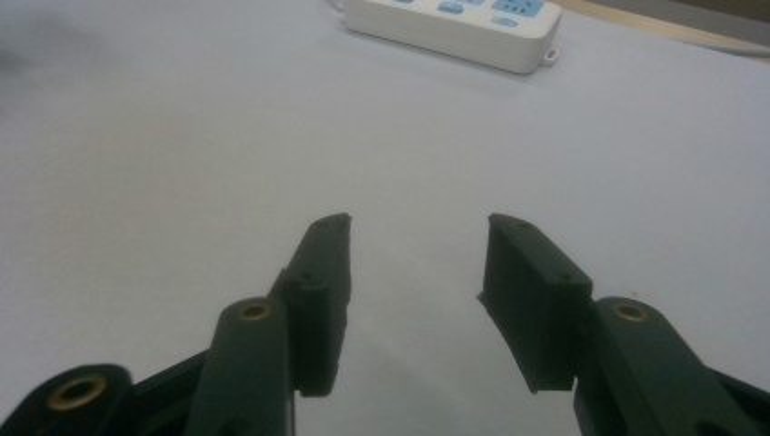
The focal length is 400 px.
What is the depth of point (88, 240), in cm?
18.5
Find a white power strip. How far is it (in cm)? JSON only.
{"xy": [493, 31], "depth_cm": 27.7}
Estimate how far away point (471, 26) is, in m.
0.282
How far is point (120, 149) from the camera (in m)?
0.228
